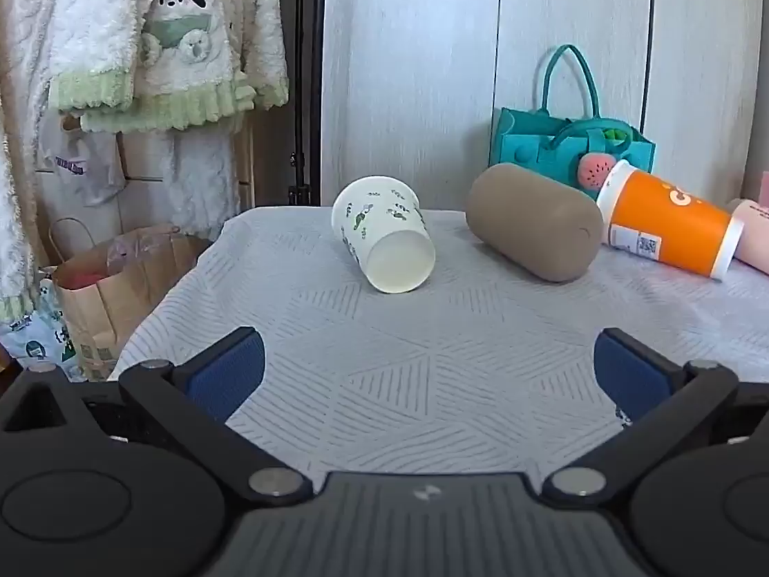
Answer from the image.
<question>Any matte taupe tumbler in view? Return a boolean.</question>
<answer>True</answer>
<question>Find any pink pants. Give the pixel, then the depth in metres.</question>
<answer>Can't see any pink pants.</answer>
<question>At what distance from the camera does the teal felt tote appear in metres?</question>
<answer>0.847 m.</answer>
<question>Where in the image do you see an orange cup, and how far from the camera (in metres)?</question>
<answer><670, 224>, 0.420 m</answer>
